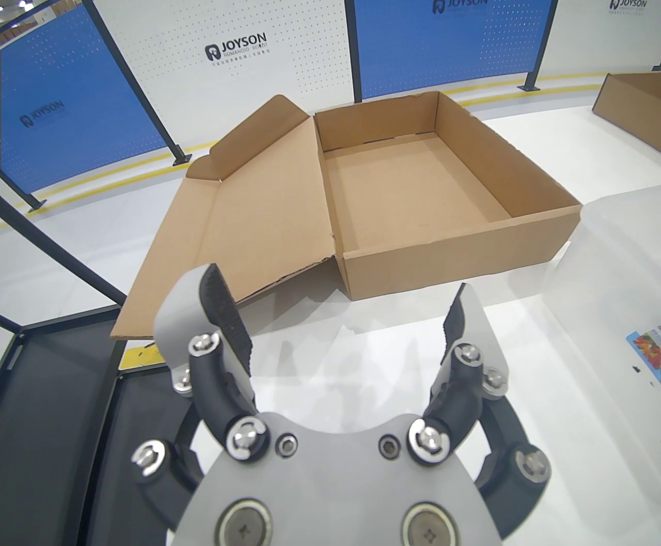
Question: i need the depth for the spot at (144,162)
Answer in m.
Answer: Approx. 1.896m.

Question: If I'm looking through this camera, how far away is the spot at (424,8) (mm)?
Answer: Approx. 1458mm.

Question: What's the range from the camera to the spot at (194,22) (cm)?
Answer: Approx. 129.5cm.

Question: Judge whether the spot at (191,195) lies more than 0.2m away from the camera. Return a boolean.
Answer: True

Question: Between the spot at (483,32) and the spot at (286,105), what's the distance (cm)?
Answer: Approx. 234.5cm.

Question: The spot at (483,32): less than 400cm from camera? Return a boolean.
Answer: True

